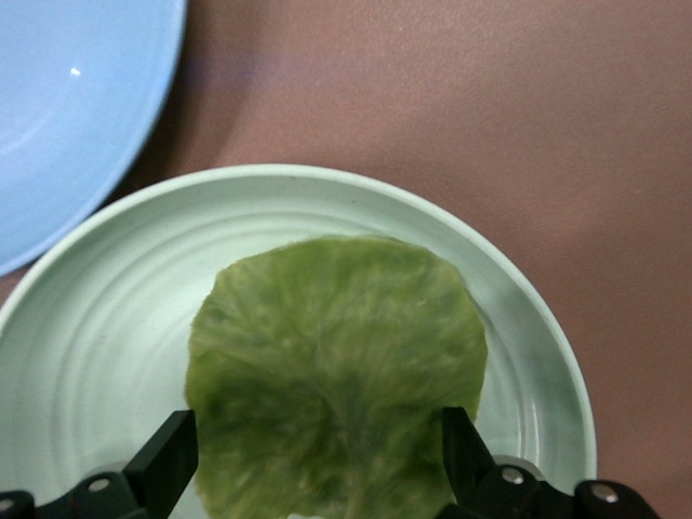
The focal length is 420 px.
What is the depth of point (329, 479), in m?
0.14
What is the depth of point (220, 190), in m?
0.12
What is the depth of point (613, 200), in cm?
13.9
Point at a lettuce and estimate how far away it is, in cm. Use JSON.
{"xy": [335, 378], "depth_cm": 13.4}
